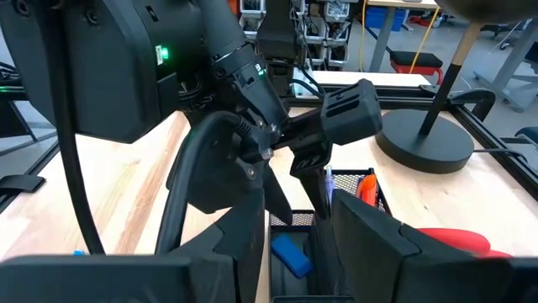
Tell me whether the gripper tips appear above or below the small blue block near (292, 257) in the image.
The gripper tips appear above the small blue block near (292, 257) in the image.

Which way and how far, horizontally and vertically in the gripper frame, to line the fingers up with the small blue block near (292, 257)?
In the gripper frame, pointing the fingers straight at the small blue block near (292, 257) calls for a shift of 1.3 cm to the right and 15.5 cm down.

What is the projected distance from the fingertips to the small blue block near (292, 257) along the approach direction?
The small blue block near (292, 257) is 14.1 cm ahead.

